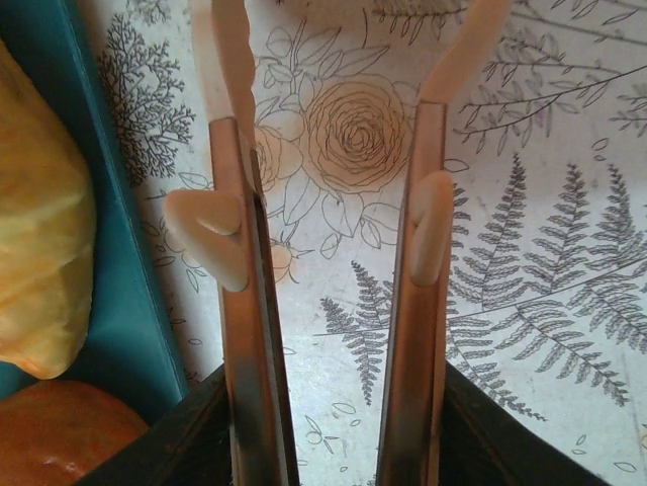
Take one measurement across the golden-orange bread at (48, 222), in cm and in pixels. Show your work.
Real size ≈ 10.1 cm
Edges: (48, 105), (48, 378)
Size in pixels = 378 − 105 = 273 px
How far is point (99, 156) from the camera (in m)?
0.149
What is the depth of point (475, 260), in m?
0.141
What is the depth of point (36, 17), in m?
0.141
